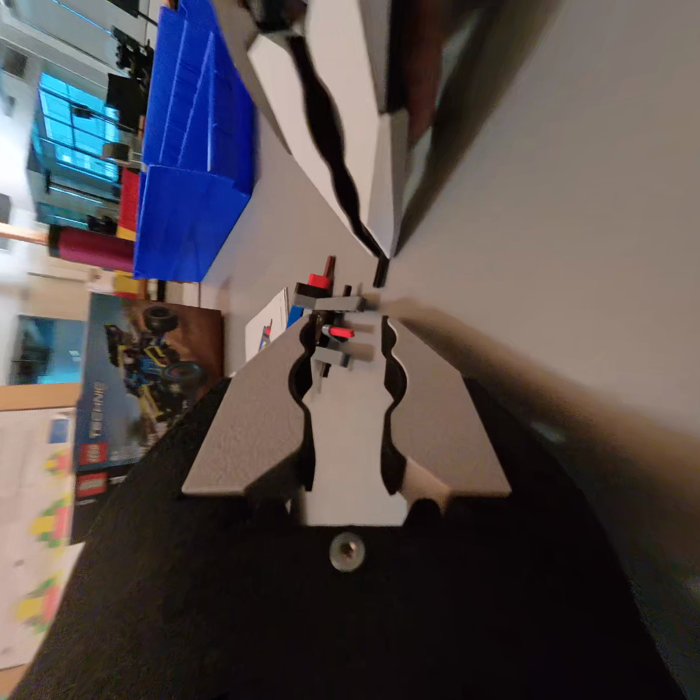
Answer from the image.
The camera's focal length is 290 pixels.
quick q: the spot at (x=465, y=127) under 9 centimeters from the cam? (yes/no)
No
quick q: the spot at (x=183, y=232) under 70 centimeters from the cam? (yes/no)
Yes
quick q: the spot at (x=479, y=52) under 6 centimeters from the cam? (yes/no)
No
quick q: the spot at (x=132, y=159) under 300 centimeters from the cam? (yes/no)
No
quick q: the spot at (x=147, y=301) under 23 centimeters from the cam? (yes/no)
No
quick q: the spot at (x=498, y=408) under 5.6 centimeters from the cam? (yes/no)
No
